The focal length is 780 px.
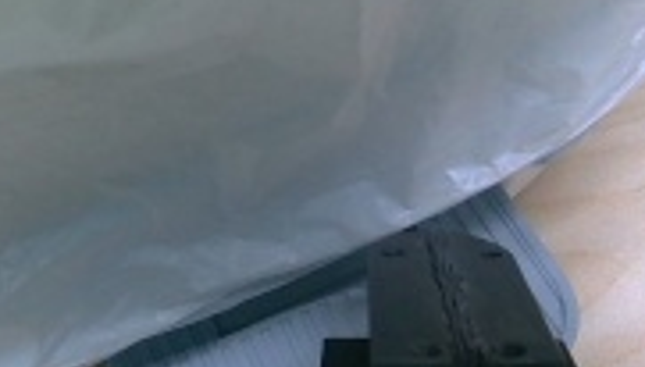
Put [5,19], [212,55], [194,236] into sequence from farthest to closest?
1. [194,236]
2. [212,55]
3. [5,19]

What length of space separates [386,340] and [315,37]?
0.03 metres

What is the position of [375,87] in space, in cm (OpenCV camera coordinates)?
(0.6, -1.1, 9.1)

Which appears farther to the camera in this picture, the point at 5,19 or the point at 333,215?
the point at 333,215

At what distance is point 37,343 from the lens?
0.319ft

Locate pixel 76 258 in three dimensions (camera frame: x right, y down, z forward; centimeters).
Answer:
(-2.9, 0.9, 9.2)

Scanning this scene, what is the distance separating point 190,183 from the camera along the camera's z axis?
0.299ft

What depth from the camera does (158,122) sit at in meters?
0.08

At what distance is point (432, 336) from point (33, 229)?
0.149 feet

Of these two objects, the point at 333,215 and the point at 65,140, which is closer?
the point at 65,140

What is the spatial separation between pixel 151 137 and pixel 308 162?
21 mm

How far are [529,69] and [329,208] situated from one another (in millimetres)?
31

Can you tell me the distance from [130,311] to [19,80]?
0.04 meters

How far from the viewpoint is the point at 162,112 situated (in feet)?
0.26

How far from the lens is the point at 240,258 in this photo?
101 mm

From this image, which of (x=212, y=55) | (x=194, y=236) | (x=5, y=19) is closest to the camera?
(x=5, y=19)

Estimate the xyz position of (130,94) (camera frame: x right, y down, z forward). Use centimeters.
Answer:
(-1.8, -0.8, 7.6)

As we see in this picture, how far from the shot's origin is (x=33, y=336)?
9.6cm

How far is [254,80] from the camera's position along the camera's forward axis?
0.08 metres

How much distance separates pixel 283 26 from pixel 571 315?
5.7 centimetres

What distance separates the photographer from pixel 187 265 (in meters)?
0.10

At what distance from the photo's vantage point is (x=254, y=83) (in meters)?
0.08
